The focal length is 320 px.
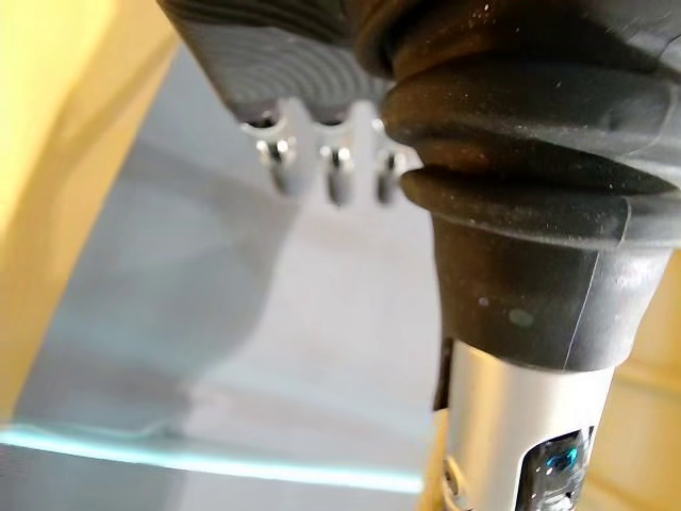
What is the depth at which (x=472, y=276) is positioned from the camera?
7.8cm

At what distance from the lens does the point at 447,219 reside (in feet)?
0.247

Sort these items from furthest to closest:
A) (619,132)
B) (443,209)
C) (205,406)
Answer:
(205,406) > (443,209) > (619,132)

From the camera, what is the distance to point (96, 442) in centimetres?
64.7

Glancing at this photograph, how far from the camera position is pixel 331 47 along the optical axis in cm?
8.1

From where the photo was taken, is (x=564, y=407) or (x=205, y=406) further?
(x=205, y=406)

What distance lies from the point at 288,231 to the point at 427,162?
69.5cm

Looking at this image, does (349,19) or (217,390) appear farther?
(217,390)

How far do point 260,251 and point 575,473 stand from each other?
703mm

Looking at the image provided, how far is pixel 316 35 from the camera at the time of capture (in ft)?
0.248

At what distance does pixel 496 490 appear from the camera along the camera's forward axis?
91mm

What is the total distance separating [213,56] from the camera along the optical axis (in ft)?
0.261

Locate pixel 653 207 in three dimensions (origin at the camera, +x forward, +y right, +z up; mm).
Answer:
(57, 54, 11)

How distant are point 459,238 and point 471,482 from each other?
0.241 ft

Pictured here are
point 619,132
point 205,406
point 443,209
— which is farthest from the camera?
point 205,406

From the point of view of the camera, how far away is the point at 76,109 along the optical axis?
10.71 inches

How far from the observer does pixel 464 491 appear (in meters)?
0.102

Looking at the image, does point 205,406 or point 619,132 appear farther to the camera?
point 205,406

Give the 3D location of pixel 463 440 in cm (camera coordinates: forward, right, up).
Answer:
(9.5, 3.3, -5.1)

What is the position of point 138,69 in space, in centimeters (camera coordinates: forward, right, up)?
(34.3, -22.7, 21.0)

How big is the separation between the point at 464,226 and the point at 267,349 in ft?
2.427

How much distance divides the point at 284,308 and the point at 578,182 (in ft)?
2.398

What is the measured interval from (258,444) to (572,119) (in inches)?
34.05
